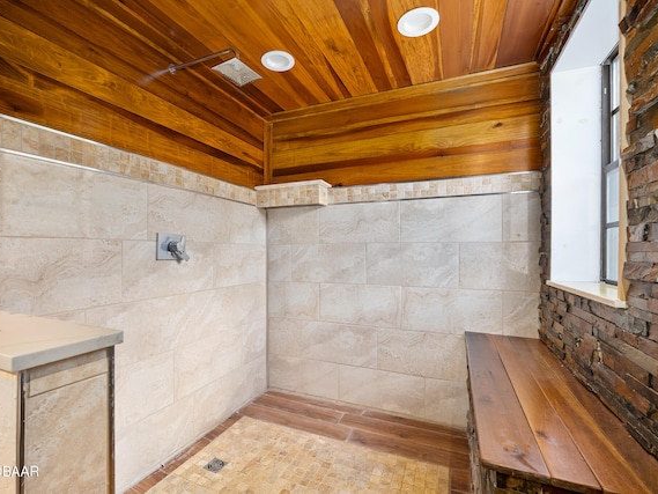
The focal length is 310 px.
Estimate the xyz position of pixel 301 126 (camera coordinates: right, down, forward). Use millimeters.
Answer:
(-237, -995, 2552)

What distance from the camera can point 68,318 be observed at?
1.30 m

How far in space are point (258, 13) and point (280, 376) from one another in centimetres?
248

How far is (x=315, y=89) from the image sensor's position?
2.23 meters

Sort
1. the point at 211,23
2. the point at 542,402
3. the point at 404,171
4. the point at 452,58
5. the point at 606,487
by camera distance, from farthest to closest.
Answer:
1. the point at 404,171
2. the point at 452,58
3. the point at 211,23
4. the point at 542,402
5. the point at 606,487

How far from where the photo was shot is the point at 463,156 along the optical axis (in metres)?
2.12

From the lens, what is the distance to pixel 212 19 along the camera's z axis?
1.50m

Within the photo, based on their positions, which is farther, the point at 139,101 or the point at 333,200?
the point at 333,200

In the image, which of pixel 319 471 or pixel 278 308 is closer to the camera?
pixel 319 471

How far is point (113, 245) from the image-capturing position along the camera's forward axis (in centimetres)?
148

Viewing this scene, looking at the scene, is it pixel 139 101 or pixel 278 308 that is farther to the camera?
pixel 278 308

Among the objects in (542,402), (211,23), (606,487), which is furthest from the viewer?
(211,23)

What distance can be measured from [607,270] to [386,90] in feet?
5.67

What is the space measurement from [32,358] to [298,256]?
2002 mm

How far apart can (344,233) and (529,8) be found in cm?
159

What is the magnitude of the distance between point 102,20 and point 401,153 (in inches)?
72.8

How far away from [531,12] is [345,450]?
2543 mm

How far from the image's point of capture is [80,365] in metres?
0.65

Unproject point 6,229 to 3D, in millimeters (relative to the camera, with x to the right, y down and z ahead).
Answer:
(-1247, -67, 1138)

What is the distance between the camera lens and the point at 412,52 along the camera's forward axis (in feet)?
5.96

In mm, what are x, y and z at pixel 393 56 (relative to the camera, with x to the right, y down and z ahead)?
(378, -1131, 1853)

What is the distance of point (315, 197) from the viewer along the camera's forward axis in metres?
2.31

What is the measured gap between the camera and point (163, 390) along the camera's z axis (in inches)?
68.3
